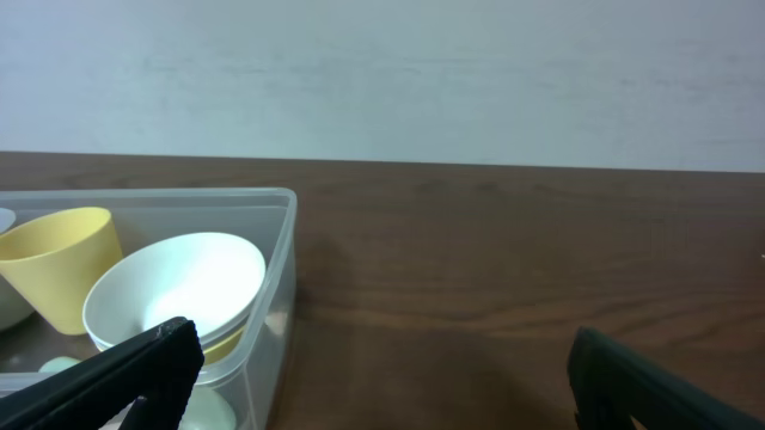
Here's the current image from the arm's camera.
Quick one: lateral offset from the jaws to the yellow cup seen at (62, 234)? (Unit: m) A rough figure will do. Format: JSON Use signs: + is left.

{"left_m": 0.26}

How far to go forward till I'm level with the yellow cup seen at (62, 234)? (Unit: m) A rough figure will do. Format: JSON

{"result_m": 0.20}

